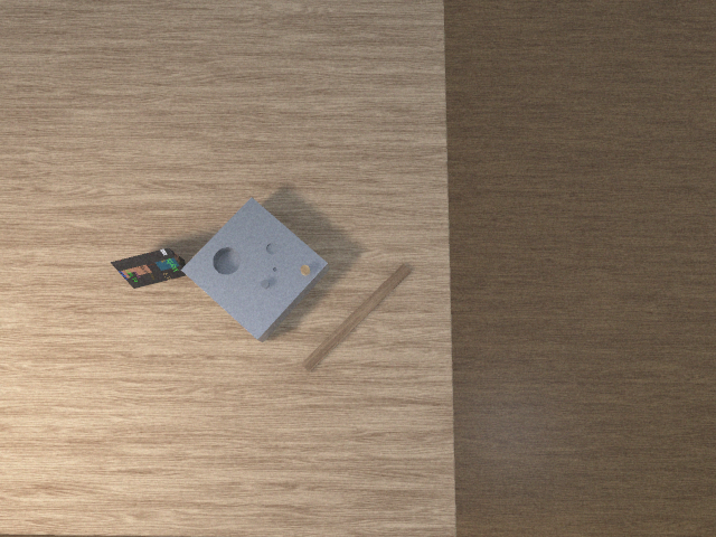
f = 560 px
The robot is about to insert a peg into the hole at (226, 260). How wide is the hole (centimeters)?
approximately 4.4 cm
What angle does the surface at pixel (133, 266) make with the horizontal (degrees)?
approximately 72°
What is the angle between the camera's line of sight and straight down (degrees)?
approximately 12°
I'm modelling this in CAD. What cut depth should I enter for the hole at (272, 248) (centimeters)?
approximately 0.5 cm
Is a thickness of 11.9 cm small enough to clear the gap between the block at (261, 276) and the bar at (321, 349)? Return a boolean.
false
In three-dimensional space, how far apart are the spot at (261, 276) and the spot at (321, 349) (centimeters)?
approximately 15.2 cm
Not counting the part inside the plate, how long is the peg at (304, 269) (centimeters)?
approximately 1.4 cm
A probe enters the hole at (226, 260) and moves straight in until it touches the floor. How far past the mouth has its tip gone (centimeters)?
approximately 2.6 cm
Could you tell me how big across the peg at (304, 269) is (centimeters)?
approximately 1.4 cm
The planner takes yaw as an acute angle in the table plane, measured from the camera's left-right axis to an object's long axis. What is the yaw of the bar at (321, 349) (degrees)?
approximately 45°
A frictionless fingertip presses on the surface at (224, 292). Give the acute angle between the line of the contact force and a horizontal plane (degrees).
approximately 90°
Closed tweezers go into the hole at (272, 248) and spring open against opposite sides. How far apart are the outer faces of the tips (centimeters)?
approximately 1.9 cm
